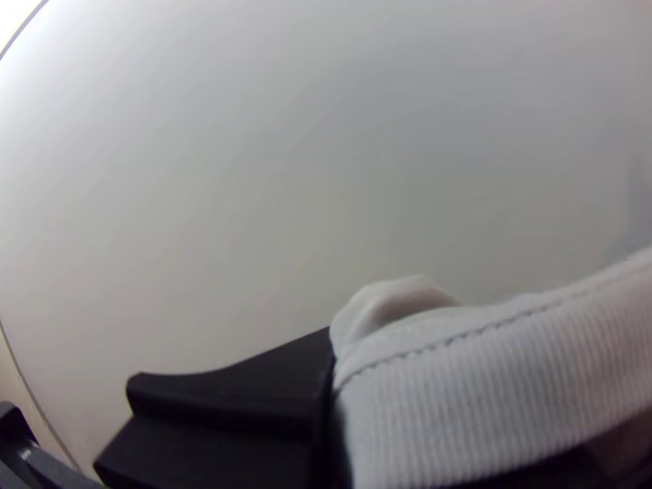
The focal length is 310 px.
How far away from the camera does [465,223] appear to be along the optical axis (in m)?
0.332

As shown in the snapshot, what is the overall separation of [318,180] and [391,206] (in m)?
0.085

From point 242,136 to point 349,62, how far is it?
15.6 centimetres

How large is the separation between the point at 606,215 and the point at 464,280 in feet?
0.870

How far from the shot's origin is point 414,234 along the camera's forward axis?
335mm

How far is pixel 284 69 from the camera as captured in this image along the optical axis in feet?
1.100

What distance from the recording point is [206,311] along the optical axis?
35.1cm

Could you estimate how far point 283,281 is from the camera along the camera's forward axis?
34.5 cm

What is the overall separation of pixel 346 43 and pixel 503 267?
0.337 metres

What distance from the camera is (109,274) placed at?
0.360m

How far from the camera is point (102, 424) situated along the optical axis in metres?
0.373

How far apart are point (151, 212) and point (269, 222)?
0.160 m

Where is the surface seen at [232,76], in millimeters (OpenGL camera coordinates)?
(-120, 210, -340)

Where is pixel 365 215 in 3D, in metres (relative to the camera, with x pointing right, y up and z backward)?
(0.043, 0.032, -0.337)

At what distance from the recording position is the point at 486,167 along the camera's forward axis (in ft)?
1.073

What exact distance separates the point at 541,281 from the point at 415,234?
0.185 meters

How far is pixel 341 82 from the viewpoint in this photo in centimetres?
33.2

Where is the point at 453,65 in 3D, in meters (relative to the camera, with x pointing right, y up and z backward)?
(0.156, 0.226, -0.322)
